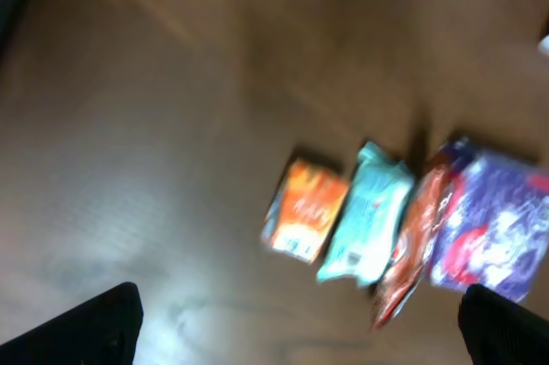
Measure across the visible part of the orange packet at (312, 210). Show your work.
Physical size ≈ 5.6 cm
Edges: (275, 195), (335, 219)
Size in pixels = √((335 - 275)² + (219 - 195)²) = 65 px
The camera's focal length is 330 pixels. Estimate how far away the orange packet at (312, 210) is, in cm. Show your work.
Distance from the camera = focal length · physical size / size in pixels = 330 · 5.6 / 65 = 28.4 cm
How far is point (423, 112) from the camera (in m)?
0.33
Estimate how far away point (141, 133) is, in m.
0.27
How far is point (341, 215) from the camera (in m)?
0.31
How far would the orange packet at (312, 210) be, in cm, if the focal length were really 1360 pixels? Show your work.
Distance from the camera = focal length · physical size / size in pixels = 1360 · 5.6 / 65 = 117.2 cm
